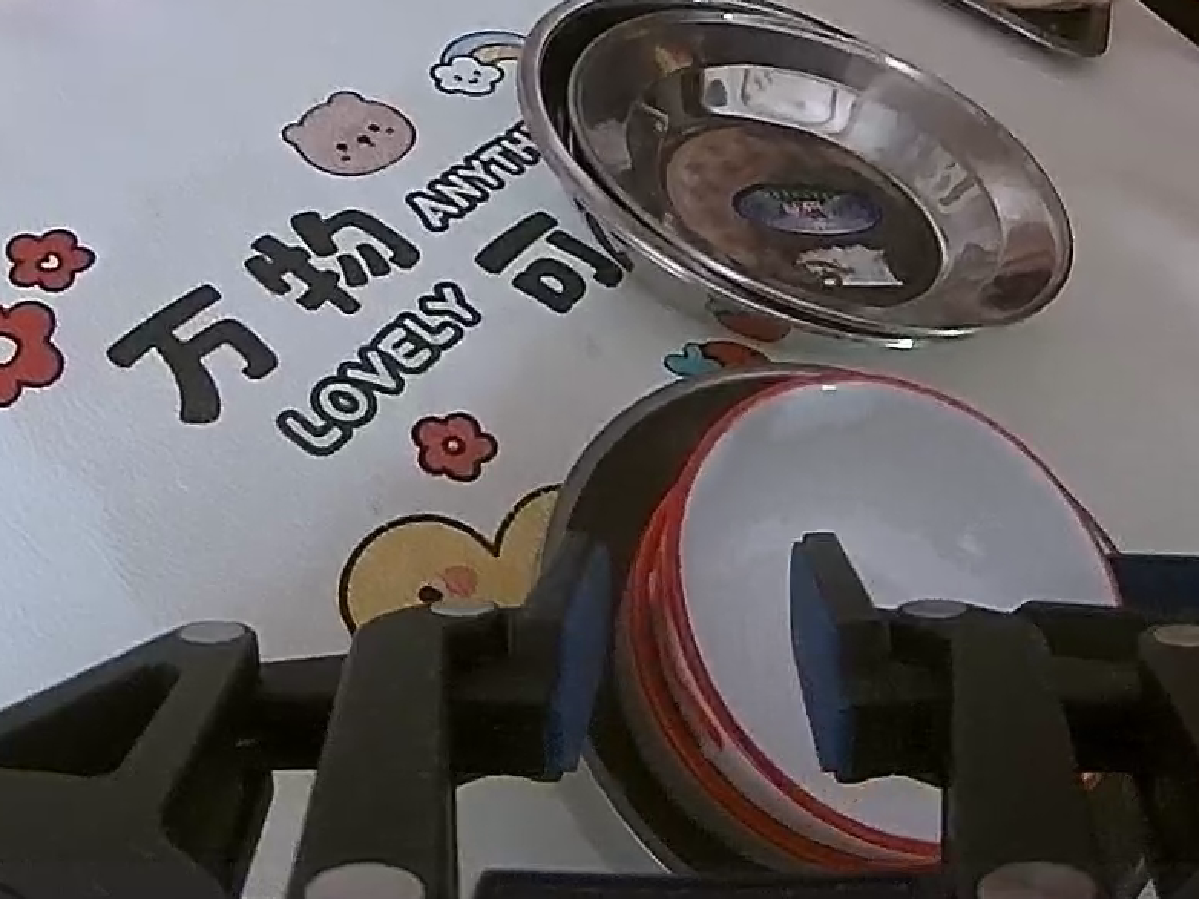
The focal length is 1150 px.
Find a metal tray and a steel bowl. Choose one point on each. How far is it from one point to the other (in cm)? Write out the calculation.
Metal tray: pixel (1077, 29), depth ≈ 53.7 cm
Steel bowl: pixel (787, 167), depth ≈ 36.4 cm
Difference across the image ≈ 18.3 cm
Depth difference = 53.7 - 36.4 = 17.3 cm
Total distance = sqrt(difference across the image^2 + depth difference^2) = sqrt(18.3^2 + 17.3^2) = 25.2 cm
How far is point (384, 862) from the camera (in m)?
0.061
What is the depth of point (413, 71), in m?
0.349
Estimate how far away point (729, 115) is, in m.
0.368
